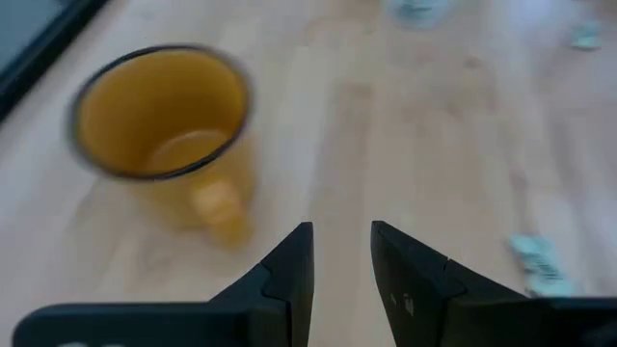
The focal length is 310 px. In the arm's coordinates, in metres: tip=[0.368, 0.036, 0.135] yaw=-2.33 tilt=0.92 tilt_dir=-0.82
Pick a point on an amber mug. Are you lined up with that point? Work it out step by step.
Amber mug: pixel (158, 115)
Where the gripper would land if lowered straight down: (311, 307)
Gap right in the picture ~ -0.128 m
Gap up in the picture ~ 0.136 m
Picture right, in the arm's axes = (cos(yaw), sin(yaw)) = (cos(-2.33), sin(-2.33)) = (-0.688, -0.725)
Picture up, in the arm's axes = (-sin(yaw), cos(yaw)) = (0.725, -0.688)
Move = gap right * picture right + gap up * picture up = -0.128 * (-0.688, -0.725) + 0.136 * (0.725, -0.688) = (0.187, -0.001) m
Target = tip + move = (0.368, 0.036) + (0.187, -0.001) = (0.555, 0.035) m
Length of the move = sqrt(0.187**2 + (-0.001)**2) = 0.187 m
Lined up (within 0.02 m)? 0.187 >= 0.02, so no
